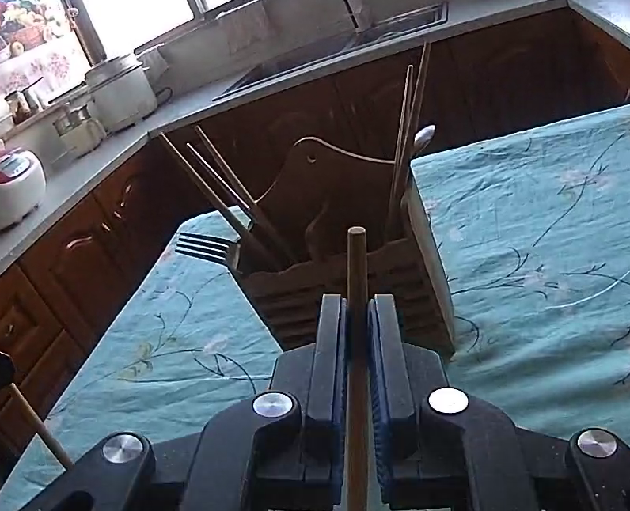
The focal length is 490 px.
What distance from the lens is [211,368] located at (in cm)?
49.2

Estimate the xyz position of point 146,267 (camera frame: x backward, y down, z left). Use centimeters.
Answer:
(-154.6, 5.2, 55.4)

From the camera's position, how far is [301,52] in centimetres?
172.4

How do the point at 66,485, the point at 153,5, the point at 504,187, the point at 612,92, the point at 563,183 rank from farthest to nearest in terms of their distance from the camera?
the point at 153,5 → the point at 612,92 → the point at 504,187 → the point at 563,183 → the point at 66,485

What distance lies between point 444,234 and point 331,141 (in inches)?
39.86

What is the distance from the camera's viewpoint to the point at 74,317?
125.3 cm

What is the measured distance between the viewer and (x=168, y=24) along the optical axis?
82.94 inches

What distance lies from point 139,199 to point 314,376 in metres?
1.593

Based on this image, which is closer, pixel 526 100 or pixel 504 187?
pixel 504 187

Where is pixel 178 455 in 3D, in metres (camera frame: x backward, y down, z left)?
(-0.073, 0.033, 0.022)

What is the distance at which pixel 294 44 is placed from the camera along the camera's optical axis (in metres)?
1.829

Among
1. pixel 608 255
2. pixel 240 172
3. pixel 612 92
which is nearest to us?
pixel 608 255

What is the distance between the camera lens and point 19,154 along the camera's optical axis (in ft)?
4.243

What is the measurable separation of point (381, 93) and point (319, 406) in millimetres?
1360

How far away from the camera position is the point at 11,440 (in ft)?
3.234

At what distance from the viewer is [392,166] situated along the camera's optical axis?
36.5 centimetres

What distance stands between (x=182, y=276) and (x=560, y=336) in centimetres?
51.5

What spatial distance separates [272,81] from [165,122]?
0.474 meters

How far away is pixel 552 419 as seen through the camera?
28.9 centimetres

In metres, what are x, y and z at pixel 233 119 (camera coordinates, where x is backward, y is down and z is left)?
(-1.504, -0.428, 0.264)

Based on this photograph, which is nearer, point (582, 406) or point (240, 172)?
point (582, 406)

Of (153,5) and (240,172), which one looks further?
(153,5)

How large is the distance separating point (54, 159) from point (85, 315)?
88.3 cm
